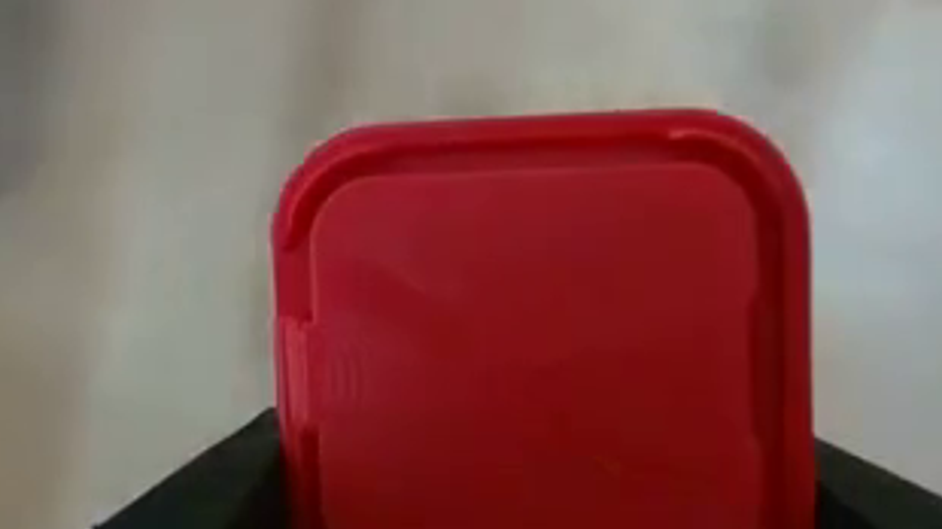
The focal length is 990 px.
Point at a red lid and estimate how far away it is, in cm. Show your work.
Position in the image: (542, 269)
Opposite edges: (293, 477), (812, 463)
Size in the image = √((812 − 293)² + (477 − 463)²) = 519 px
Physical size ≈ 4.5 cm
Distance = focal length × physical size ÷ size in the image = 990 × 4.5 ÷ 519 = 8.6 cm
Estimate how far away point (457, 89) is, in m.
0.245
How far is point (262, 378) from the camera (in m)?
0.257
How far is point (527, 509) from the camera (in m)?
0.085
